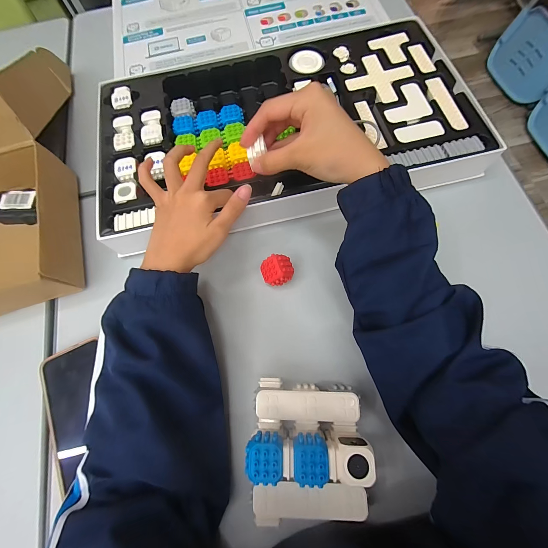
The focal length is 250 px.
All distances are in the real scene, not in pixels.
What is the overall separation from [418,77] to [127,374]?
55.0 centimetres

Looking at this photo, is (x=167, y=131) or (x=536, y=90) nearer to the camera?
(x=167, y=131)

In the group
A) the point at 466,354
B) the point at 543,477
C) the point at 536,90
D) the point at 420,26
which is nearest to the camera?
the point at 543,477

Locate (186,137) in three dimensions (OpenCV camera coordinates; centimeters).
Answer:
(-13.2, -20.4, 37.7)

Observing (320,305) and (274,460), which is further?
(320,305)

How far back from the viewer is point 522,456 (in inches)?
6.97

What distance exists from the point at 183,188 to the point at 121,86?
284mm

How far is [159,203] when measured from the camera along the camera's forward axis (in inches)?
11.43

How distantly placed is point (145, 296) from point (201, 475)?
0.601 feet

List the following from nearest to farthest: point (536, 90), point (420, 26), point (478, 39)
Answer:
point (420, 26)
point (536, 90)
point (478, 39)

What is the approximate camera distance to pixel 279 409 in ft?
0.87

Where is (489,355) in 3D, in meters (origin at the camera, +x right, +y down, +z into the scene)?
(0.191, 0.072, 0.223)

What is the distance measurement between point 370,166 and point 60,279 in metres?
0.37

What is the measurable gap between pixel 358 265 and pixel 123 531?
0.28m

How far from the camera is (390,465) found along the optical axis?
277 millimetres

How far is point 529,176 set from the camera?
1107 millimetres

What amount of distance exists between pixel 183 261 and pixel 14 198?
12.31 inches

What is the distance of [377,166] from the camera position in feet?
0.68

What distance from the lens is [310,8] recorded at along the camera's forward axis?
0.51 metres

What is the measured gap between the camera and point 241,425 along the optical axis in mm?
299

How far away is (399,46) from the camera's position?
1.318 ft

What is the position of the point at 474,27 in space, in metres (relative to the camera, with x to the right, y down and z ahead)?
(1.028, -1.267, 1.292)

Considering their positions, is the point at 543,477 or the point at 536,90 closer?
the point at 543,477
